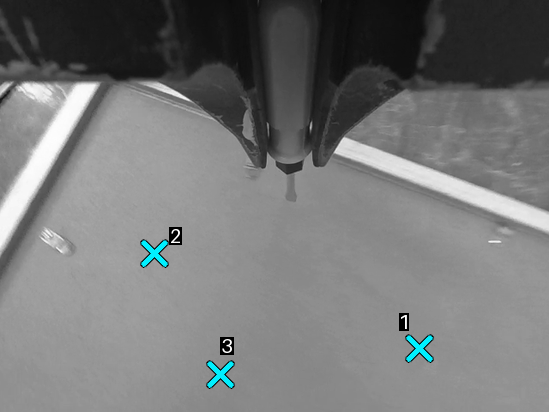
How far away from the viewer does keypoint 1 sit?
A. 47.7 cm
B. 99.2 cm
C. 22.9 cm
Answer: C.
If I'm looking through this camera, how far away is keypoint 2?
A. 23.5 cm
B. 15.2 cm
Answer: A.
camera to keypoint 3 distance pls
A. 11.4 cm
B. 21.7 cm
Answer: B.
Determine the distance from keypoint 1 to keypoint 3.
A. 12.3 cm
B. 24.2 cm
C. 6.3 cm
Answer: A.
